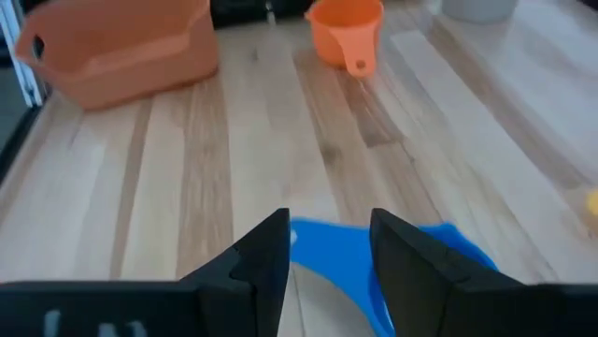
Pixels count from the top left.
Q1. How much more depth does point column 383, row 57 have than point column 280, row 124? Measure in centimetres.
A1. 5.5 cm.

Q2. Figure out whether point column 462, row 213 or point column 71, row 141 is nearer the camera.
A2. Point column 462, row 213.

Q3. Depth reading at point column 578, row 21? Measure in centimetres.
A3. 38.6 cm.

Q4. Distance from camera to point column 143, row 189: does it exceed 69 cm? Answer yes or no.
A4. No.

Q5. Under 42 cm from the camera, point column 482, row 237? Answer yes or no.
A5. Yes.

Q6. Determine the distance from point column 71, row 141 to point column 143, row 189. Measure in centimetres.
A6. 12.5 cm.

